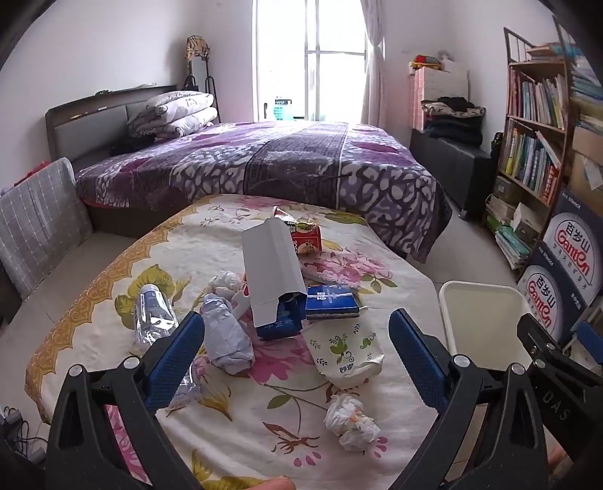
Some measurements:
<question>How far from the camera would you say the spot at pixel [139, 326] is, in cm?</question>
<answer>22.2 centimetres.</answer>
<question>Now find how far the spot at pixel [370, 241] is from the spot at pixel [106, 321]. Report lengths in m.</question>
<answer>0.507 metres.</answer>
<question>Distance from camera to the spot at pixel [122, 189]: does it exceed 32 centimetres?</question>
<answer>Yes.</answer>
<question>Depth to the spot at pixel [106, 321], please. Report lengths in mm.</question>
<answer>261 millimetres.</answer>
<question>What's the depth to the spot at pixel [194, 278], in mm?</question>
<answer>352 millimetres.</answer>
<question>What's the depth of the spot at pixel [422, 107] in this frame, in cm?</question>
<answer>143.3 centimetres.</answer>
